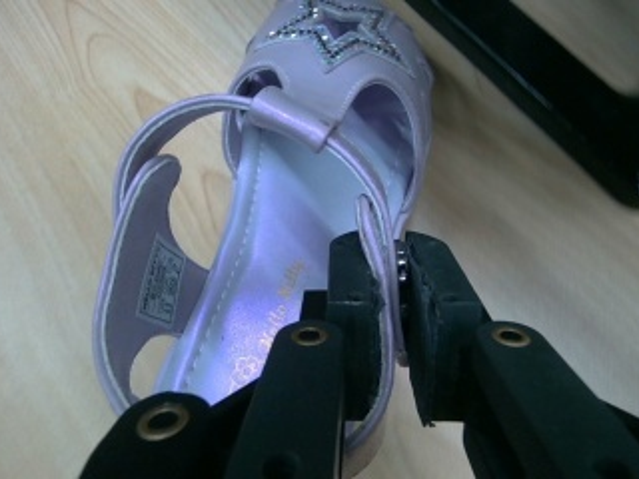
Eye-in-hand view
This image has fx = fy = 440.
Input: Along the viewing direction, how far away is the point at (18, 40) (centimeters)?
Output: 22.2 cm
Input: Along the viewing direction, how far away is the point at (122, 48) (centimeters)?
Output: 21.6 cm
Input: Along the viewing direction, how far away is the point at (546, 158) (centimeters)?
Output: 17.8 cm
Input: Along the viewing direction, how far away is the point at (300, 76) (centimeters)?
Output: 11.4 cm
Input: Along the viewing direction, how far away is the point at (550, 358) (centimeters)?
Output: 6.2 cm
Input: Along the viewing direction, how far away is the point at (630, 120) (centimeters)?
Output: 16.4 cm
